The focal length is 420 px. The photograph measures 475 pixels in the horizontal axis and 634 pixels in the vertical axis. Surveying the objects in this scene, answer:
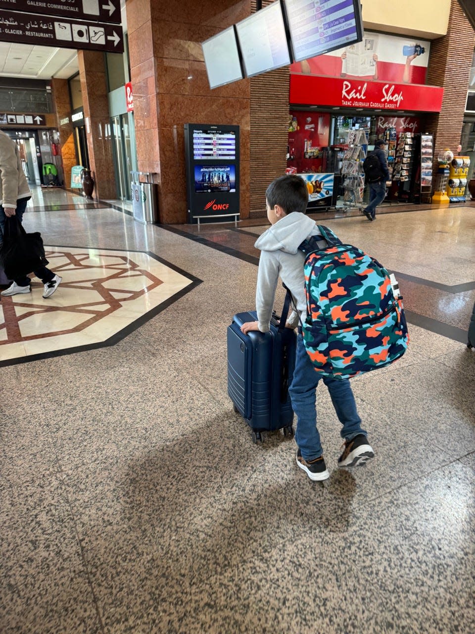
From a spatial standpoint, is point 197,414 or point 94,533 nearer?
point 94,533

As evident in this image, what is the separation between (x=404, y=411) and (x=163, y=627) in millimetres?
1682

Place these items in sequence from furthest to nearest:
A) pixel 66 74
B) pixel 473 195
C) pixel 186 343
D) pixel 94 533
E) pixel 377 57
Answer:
pixel 66 74 → pixel 473 195 → pixel 377 57 → pixel 186 343 → pixel 94 533

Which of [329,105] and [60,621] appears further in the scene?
[329,105]

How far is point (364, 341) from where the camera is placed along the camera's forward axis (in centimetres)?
154

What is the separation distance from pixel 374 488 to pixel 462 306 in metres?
2.89

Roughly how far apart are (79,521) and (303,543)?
876mm

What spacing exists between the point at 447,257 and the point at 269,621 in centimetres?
588

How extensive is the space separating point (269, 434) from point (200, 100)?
8251 mm

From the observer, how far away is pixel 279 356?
78.4 inches

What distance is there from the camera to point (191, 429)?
2258mm

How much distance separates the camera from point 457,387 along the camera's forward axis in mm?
2678

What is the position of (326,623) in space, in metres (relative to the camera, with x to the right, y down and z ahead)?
(0.27, 0.94, 1.29)

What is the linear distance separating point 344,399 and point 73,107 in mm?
20775

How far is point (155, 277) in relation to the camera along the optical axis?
5078mm

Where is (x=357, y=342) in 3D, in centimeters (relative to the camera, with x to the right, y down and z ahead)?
(43, 9, 153)

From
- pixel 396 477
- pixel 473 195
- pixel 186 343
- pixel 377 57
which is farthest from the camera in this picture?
pixel 473 195

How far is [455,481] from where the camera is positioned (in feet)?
6.20

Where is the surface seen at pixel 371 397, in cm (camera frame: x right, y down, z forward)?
(81, 49, 258)

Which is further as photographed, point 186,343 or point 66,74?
point 66,74

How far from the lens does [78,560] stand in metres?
1.51

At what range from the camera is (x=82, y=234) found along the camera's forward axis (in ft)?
25.6

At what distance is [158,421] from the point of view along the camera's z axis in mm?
2334
